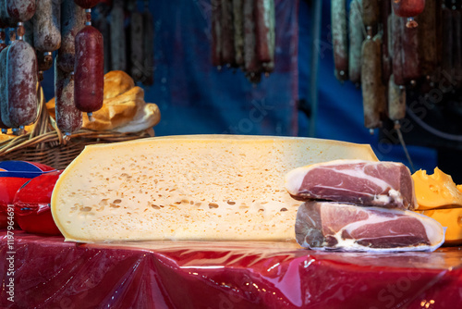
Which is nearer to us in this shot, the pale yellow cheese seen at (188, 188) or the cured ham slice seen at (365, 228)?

The cured ham slice is closer.

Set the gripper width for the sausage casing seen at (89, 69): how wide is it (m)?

I'd say 0.06m.

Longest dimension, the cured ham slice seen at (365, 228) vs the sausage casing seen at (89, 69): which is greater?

bigger is the cured ham slice

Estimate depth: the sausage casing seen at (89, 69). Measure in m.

Roughly 1.62m from the viewpoint.

